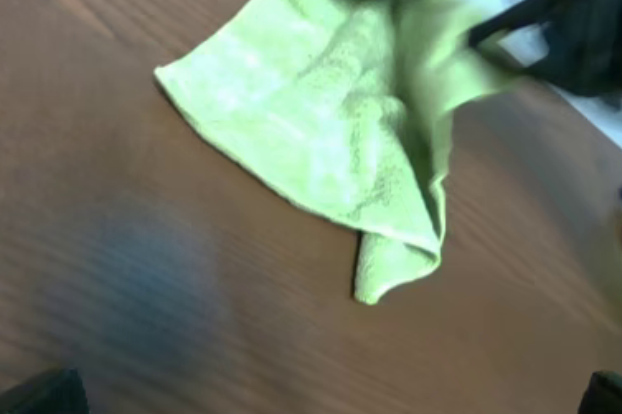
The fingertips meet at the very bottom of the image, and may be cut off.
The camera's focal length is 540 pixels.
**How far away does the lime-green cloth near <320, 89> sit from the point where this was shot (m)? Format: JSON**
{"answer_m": 0.359}

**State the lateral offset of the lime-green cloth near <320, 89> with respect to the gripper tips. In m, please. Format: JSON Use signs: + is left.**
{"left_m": 0.005}

